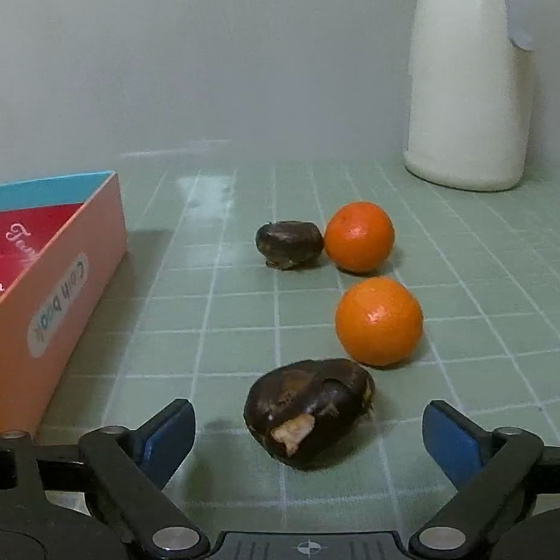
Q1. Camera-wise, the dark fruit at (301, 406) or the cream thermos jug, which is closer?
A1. The dark fruit.

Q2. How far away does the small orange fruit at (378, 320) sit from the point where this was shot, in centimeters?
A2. 18.1 centimetres.

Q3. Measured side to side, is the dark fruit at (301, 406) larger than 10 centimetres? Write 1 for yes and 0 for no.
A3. 0

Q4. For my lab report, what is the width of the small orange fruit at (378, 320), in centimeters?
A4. 3.6 centimetres.

